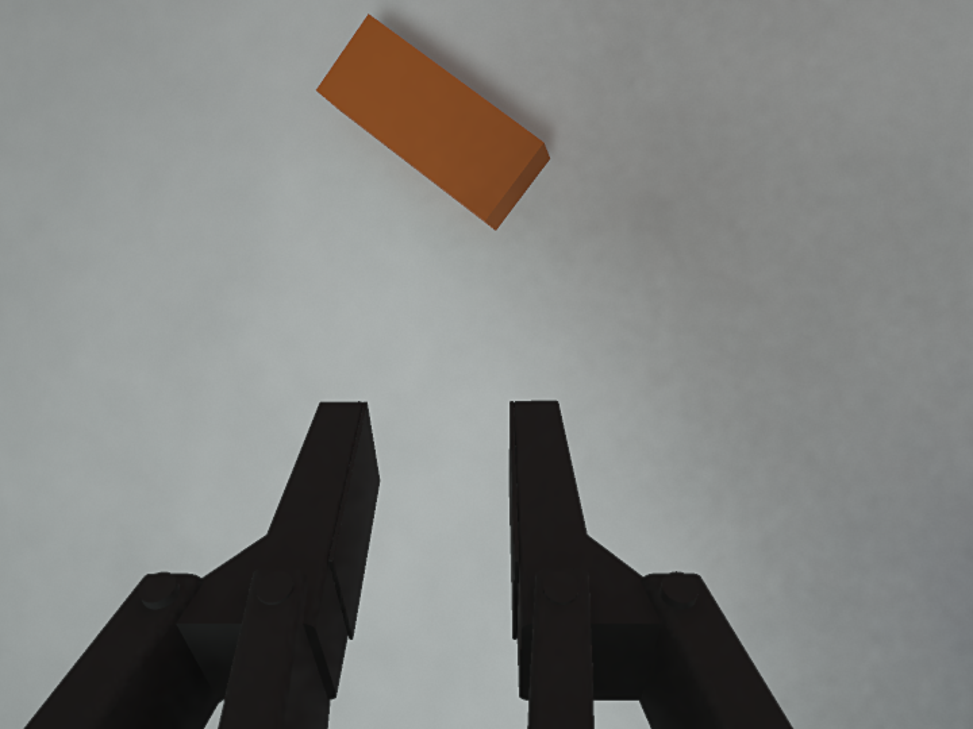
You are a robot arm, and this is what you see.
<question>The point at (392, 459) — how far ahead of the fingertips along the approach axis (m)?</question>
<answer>0.121</answer>
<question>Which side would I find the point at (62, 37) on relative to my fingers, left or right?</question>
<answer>left</answer>
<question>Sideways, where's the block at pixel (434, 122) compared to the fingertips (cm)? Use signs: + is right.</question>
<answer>-1.4</answer>
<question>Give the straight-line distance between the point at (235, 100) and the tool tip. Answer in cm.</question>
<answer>26.1</answer>
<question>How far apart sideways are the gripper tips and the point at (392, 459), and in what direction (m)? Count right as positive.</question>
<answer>-0.035</answer>
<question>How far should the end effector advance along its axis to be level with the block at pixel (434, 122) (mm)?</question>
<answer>187</answer>
